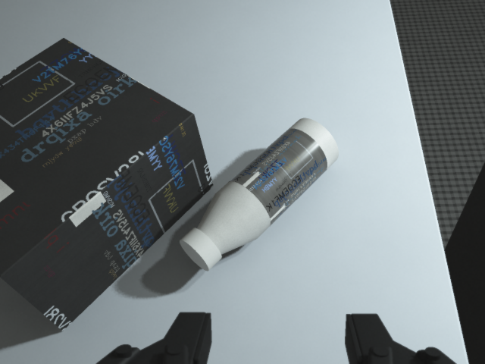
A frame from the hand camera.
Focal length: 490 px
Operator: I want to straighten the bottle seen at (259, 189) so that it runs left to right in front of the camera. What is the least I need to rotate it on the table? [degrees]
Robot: 46°
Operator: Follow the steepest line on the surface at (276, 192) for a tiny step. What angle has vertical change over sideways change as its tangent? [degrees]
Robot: 47°
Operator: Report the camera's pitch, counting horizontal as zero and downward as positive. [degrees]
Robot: 53°
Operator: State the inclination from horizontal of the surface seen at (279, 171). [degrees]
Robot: 22°
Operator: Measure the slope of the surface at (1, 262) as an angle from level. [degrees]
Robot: 0°
